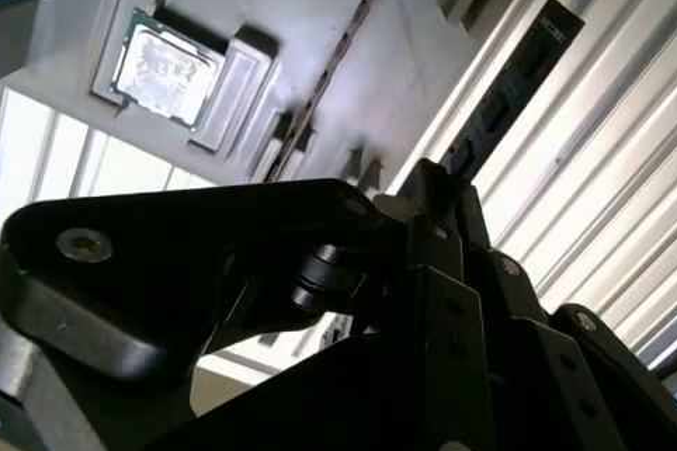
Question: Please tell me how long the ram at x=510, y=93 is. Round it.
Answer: 5 cm.

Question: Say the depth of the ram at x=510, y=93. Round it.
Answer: 14 cm.

